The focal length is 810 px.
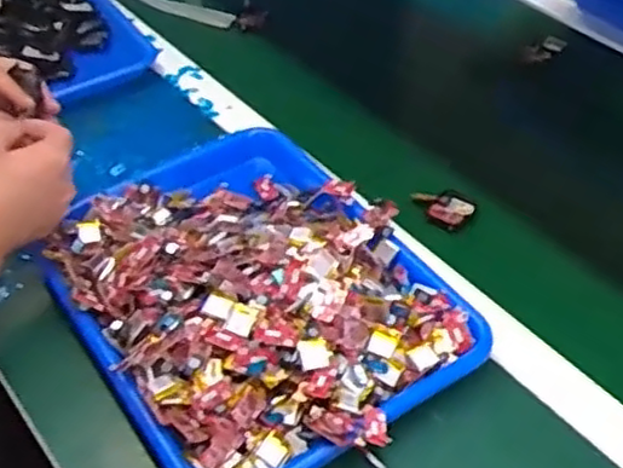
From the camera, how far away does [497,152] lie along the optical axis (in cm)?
109.7

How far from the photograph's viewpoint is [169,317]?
572 mm

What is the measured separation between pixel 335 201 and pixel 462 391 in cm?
20.0

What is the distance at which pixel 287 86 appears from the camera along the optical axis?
3.314ft

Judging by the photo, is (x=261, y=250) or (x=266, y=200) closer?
(x=261, y=250)

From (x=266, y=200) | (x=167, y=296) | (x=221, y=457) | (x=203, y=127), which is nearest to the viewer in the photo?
(x=221, y=457)

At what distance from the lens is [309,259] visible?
1.974 ft

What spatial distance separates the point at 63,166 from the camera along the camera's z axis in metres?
0.624

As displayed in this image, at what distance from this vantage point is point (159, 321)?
577 millimetres

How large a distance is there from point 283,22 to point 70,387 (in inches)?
20.94

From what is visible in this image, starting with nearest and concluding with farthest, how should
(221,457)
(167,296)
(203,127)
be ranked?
(221,457) → (167,296) → (203,127)

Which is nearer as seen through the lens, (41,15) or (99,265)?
(99,265)

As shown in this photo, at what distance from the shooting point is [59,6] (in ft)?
3.078

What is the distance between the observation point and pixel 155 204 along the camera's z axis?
69.9cm

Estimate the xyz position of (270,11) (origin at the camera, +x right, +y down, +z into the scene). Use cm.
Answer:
(-4.8, -26.3, 96.4)

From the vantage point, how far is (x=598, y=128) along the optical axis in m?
1.072

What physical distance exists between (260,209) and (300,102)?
1.201 ft

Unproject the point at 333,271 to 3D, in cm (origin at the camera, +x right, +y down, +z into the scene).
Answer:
(1.6, 2.8, 59.4)

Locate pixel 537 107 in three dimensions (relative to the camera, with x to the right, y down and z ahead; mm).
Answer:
(302, -170, 1072)

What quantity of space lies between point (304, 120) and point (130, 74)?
26.4 centimetres

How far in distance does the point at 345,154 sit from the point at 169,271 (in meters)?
0.502

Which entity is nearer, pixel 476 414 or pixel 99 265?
pixel 476 414

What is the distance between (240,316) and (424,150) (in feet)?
1.918
